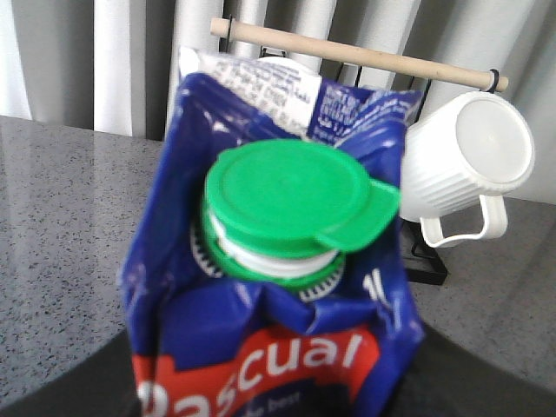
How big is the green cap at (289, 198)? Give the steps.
Physical size ≈ 3.2 cm
Opposite edges: (205, 198), (399, 198)
Size in the image = 399 - 205 = 194 px
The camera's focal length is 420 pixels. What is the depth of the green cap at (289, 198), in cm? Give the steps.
Distance = focal length * physical size / size in the image = 420 * 3.2 / 194 = 6.9 cm
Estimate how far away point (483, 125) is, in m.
0.298
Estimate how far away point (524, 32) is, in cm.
47.8
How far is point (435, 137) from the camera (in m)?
0.299
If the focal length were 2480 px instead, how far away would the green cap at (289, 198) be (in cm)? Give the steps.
Distance = focal length * physical size / size in the image = 2480 * 3.2 / 194 = 40.9 cm
